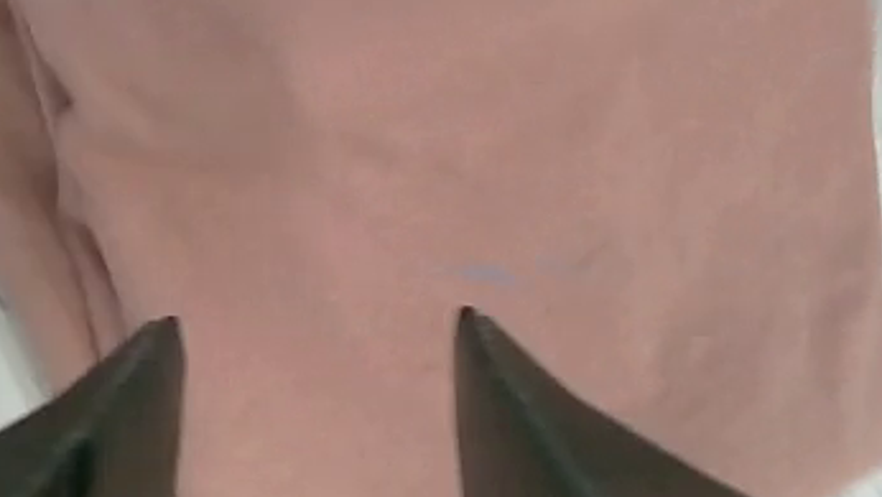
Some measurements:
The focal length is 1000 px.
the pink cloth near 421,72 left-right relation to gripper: right
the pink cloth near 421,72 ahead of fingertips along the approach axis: 0.10 meters
